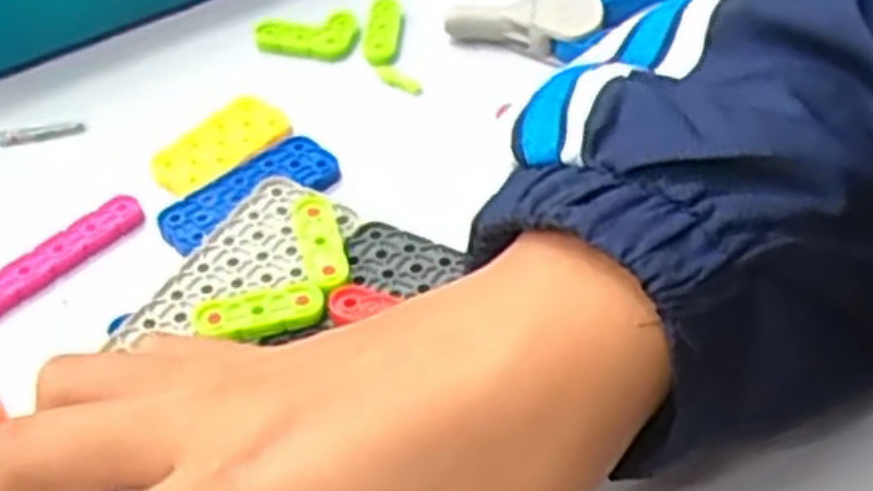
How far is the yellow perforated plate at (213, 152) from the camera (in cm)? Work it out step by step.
Edges: (155, 183), (278, 108)
True size: about 5.0 cm
Size in pixels = sqrt((278 - 155)^2 + (183 - 108)^2) = 144 px
Focal length: about 1100 px
Distance from the camera = focal length * true size / size in pixels = 1100 * 5.0 / 144 = 38.2 cm
